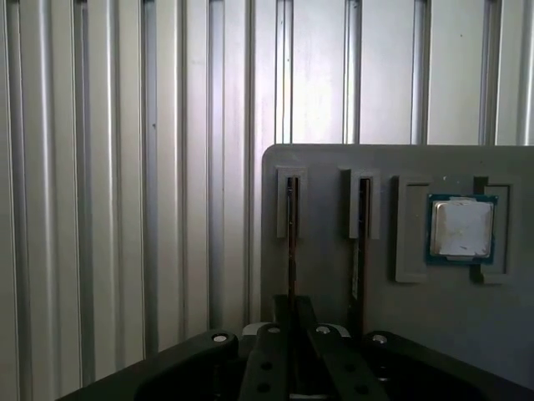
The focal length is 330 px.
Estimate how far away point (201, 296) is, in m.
0.20
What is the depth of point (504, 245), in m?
0.18
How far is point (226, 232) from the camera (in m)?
0.20
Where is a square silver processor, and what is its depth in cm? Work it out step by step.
Location: (462, 220)
Opposite edges: (432, 227), (492, 230)
Size in pixels = √((492 - 432)² + (230 - 227)²) = 60 px
Physical size ≈ 3.2 cm
Distance from the camera = focal length × physical size / size in pixels = 330 × 3.2 / 60 = 17.6 cm
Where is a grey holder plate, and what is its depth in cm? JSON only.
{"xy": [470, 312], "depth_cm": 18.7}
